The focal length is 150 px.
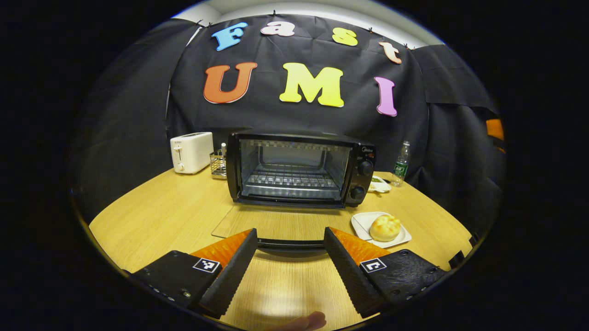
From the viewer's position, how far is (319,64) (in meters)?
0.592

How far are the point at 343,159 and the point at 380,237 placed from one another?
211 millimetres

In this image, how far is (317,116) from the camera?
2.151ft

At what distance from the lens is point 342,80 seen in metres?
0.612

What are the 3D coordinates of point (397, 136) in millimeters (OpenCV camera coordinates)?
(603, -206, 673)

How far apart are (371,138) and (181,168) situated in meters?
0.877

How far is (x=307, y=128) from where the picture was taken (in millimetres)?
667

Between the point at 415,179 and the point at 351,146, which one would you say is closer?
the point at 351,146

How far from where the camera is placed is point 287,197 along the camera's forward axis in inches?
12.85

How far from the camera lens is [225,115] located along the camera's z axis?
2.067 feet

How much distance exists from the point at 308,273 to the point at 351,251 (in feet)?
0.441

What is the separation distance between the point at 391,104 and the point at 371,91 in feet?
0.490

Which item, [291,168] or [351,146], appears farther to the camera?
[291,168]

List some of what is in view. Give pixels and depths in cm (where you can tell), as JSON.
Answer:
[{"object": "round golden bun", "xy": [385, 228], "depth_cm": 21.7}, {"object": "black electric oven", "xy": [299, 168], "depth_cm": 49.0}, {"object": "white square plate", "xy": [364, 221], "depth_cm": 28.7}, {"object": "white toaster", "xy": [191, 151], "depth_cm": 42.2}, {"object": "round light-wood table", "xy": [161, 216]}, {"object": "small wire basket", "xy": [218, 164]}]

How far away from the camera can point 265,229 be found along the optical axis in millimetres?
262

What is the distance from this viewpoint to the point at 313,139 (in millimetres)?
275

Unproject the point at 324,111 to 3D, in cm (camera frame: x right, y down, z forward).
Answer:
(15.2, -30.8, 65.2)
